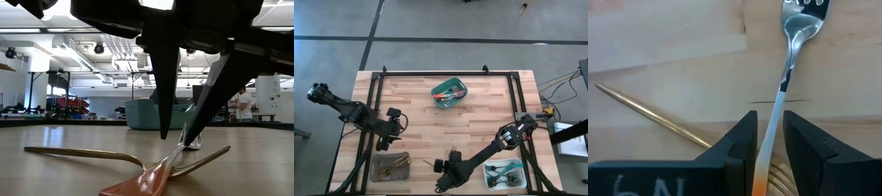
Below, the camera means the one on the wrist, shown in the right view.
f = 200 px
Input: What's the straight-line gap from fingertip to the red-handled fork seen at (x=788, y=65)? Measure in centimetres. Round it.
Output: 4 cm
